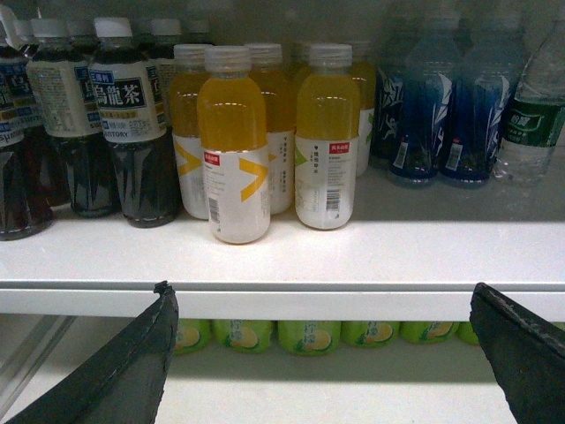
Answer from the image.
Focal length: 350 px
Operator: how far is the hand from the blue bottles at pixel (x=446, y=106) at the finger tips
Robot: It measures 0.435 m.
